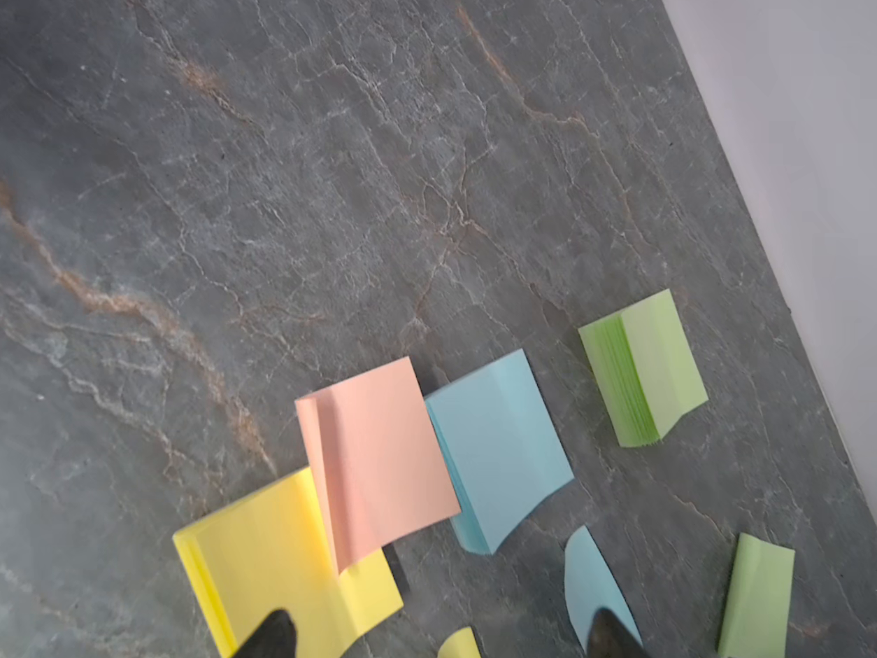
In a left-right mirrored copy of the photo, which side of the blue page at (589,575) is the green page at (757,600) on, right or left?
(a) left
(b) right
a
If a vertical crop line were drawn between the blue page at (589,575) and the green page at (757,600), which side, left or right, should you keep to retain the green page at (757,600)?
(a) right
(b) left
a
